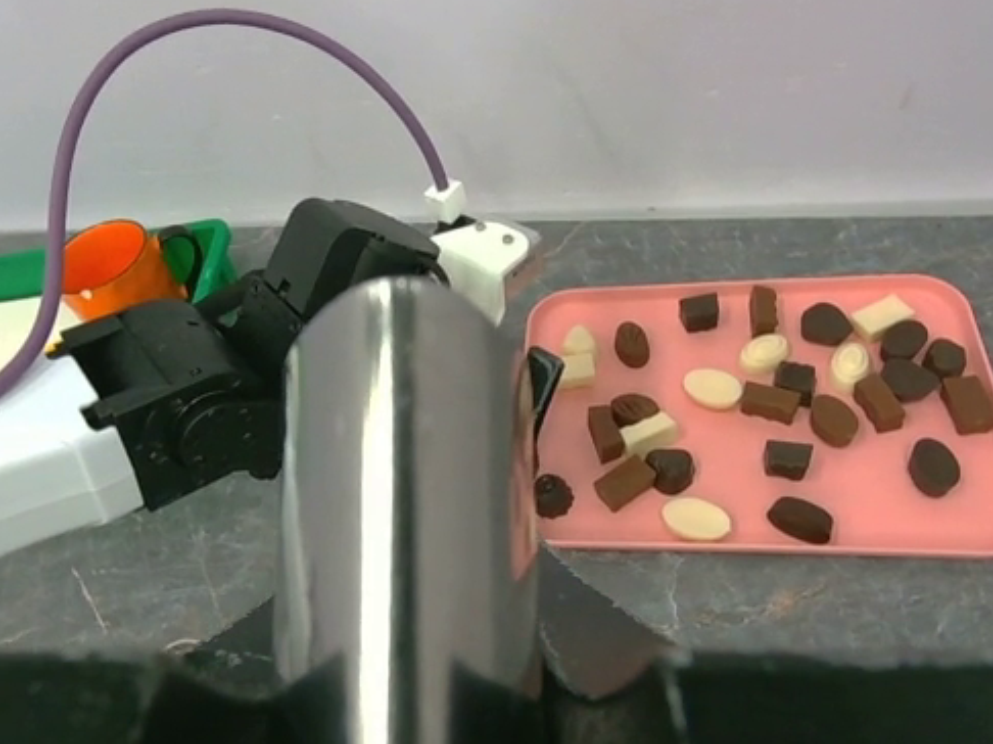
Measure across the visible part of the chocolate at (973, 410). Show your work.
Real size ≈ 3.7 cm
Edge pixels: (959, 377), (982, 431)
Size in the image = √((982 − 959)² + (431 − 377)²) = 59 px
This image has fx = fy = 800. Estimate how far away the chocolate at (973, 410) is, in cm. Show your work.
Depth = focal length × real size / size in the image = 800 × 3.7 / 59 = 50.2 cm
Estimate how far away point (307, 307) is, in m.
0.349
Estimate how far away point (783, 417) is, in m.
0.523
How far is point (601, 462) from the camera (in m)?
0.539
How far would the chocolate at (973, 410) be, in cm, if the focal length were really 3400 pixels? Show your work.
Depth = focal length × real size / size in the image = 3400 × 3.7 / 59 = 213.2 cm
